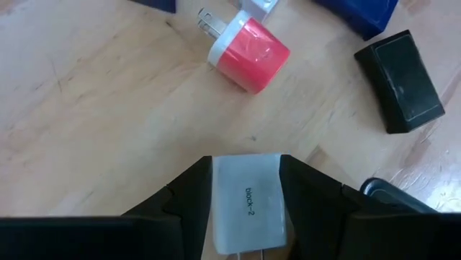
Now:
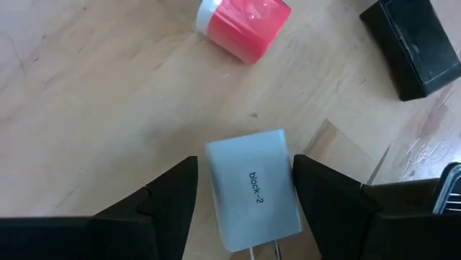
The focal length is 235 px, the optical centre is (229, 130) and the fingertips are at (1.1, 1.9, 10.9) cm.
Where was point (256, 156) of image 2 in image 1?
[253, 174]
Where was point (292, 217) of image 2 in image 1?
[277, 230]
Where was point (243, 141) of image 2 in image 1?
[244, 159]
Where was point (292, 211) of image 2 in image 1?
[278, 224]
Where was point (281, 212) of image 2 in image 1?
[268, 225]
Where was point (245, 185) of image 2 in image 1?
[241, 198]
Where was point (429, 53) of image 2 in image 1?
[413, 94]
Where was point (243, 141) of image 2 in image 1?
[244, 160]
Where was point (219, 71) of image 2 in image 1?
[225, 98]
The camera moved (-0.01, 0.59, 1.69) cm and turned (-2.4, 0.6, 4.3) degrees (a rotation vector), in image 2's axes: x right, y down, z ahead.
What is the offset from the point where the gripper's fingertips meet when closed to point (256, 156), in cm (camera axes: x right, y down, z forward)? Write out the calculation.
Match in image 1: (253, 174)
Lens distortion: small
Corrected for the turn = (253, 174) rotated by (2.4, -0.6, -4.3) degrees = (253, 162)
Disparity in y = 162 - 156 = 6 px, too small to triangulate
Depth by eye ≈ 10.2 cm
Right of the camera = (x - centre x) · depth / focal length = (256 - 229) · 10.2 / 235 = 1.2 cm
Down from the camera = (y - centre y) · depth / focal length = (156 - 130) · 10.2 / 235 = 1.1 cm
From the fingertips = (right, down, depth) - fingertips = (1.2, 1.1, 10.2) - (1.1, 1.9, 10.9) = (0.1, -0.8, -0.7) cm
Between the fingers? yes
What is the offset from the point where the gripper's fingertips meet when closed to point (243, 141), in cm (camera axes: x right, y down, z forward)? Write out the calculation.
Match in image 1: (244, 159)
Lens distortion: small
Corrected for the turn = (244, 159) rotated by (2.4, -0.6, -4.3) degrees = (243, 148)
Disparity in y = 148 - 141 = 7 px, too small to triangulate
Depth by eye ≈ 10.2 cm
Right of the camera = (x - centre x) · depth / focal length = (243 - 229) · 10.2 / 235 = 0.6 cm
Down from the camera = (y - centre y) · depth / focal length = (141 - 130) · 10.2 / 235 = 0.5 cm
From the fingertips = (right, down, depth) - fingertips = (0.6, 0.5, 10.2) - (1.1, 1.9, 10.9) = (-0.5, -1.4, -0.7) cm
Between the fingers? maybe
